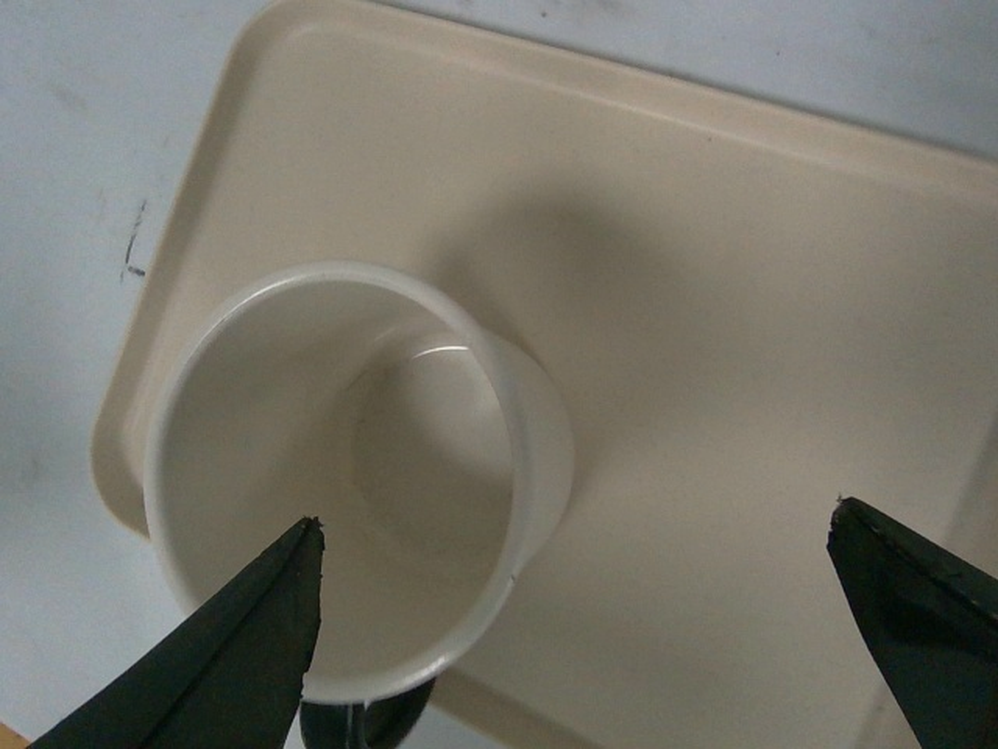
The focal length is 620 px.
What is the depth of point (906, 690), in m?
0.084
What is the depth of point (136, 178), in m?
0.255
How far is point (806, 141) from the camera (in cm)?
19.0
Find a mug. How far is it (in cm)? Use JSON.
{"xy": [340, 397], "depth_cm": 21.2}
